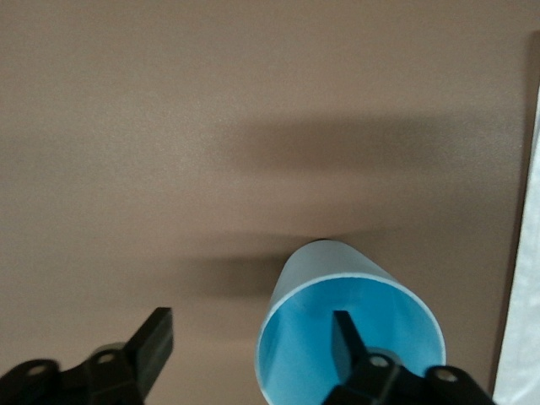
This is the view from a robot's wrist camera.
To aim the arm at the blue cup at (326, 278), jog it 31 millimeters right and 38 millimeters up.
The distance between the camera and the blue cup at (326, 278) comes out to 125 millimeters.
